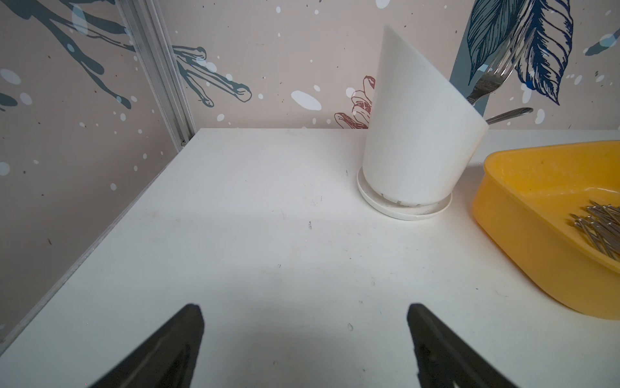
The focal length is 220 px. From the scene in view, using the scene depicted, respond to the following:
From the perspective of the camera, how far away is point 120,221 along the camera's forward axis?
27.0cm

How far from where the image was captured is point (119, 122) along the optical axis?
337mm

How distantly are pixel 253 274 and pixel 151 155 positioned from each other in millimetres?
327

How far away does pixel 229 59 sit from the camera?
399mm

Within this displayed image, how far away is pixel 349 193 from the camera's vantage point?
303mm

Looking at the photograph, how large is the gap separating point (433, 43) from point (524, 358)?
42.2 centimetres

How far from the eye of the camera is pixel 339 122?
0.46 m

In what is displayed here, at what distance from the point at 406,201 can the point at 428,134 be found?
78 millimetres

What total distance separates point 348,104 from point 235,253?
34.2 centimetres

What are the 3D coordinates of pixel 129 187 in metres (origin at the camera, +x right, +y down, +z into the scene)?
(-0.292, -0.005, 0.356)

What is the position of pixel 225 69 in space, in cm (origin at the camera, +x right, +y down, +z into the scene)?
(-15.3, -21.2, 40.8)

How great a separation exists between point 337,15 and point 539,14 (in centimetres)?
32.7

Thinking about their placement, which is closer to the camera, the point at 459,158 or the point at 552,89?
the point at 459,158

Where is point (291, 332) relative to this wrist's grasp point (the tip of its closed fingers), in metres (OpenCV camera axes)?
(-0.013, 0.058, 0.082)

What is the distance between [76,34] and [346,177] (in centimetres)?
39.8

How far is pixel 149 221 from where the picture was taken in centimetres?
26.9

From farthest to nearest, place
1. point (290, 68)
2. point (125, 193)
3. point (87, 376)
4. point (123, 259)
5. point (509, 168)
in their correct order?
point (290, 68)
point (125, 193)
point (509, 168)
point (123, 259)
point (87, 376)

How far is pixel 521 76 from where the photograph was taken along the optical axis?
40.1cm

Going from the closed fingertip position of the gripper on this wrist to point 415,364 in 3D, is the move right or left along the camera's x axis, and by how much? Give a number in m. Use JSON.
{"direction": "right", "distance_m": 0.080}

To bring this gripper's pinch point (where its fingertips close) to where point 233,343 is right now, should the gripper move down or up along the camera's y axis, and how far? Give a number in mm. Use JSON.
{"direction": "down", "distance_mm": 64}

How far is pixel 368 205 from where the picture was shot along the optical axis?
285mm

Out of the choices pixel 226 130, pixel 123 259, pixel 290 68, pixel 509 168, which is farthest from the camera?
pixel 226 130

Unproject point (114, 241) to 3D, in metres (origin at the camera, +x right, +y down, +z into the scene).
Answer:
(-0.220, 0.055, 0.248)

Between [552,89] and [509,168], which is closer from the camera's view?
[509,168]

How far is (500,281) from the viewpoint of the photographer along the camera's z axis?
8.16 inches

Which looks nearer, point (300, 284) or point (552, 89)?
point (300, 284)

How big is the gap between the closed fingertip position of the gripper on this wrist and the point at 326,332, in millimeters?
102
